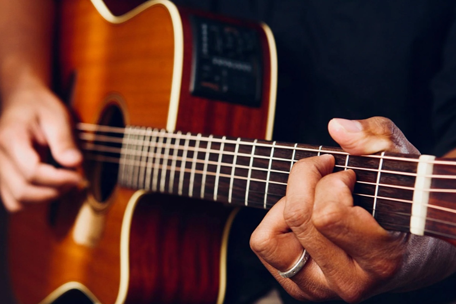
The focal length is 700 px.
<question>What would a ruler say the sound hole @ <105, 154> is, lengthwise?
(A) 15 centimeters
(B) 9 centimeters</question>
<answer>(B)</answer>
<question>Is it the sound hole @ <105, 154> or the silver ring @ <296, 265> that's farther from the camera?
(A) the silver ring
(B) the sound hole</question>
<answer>(B)</answer>
